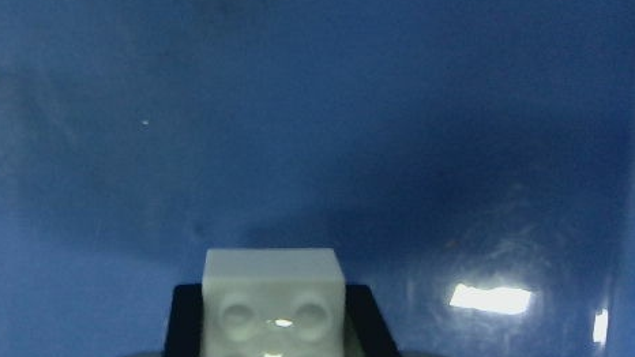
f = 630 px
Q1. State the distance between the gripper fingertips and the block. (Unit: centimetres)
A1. 1.5 cm

